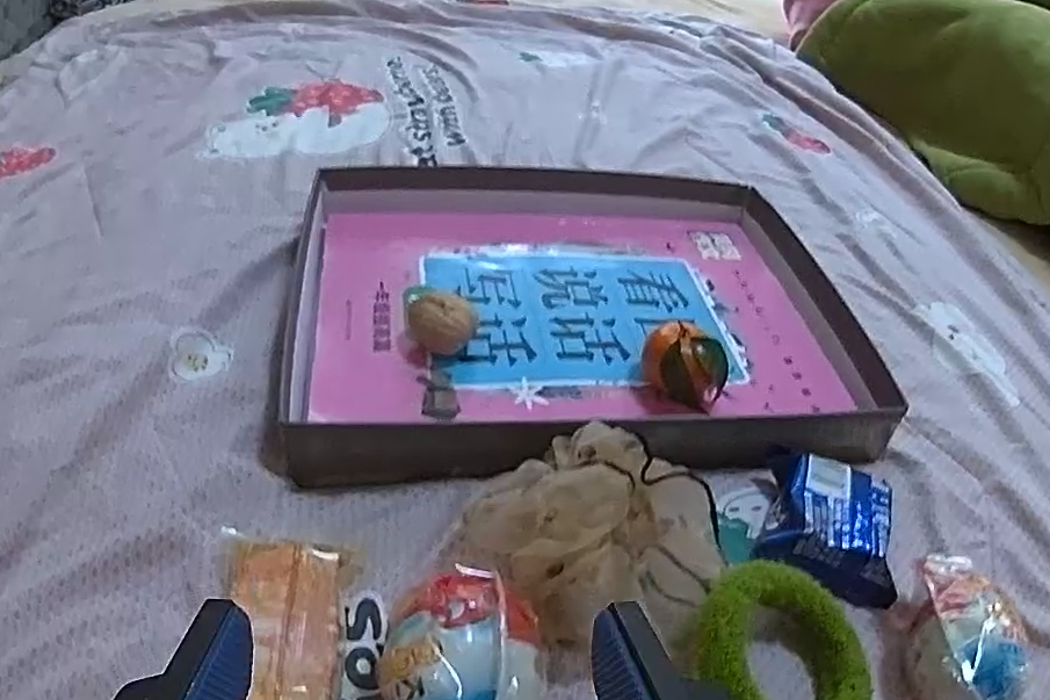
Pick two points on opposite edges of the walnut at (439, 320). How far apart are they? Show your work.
Physical size ≈ 3.5 cm
Edge pixels: (405, 322), (478, 318)
Size in the image = √((478 − 405)² + (322 − 318)²) = 73 px
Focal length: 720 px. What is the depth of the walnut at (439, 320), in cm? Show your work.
Depth = focal length × physical size ÷ size in the image = 720 × 3.5 ÷ 73 = 34.5 cm
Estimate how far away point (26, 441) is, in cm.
29.3
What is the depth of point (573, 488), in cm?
23.0
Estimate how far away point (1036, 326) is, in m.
0.384
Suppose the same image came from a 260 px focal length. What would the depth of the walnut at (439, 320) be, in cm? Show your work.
Depth = focal length × physical size ÷ size in the image = 260 × 3.5 ÷ 73 = 12.5 cm
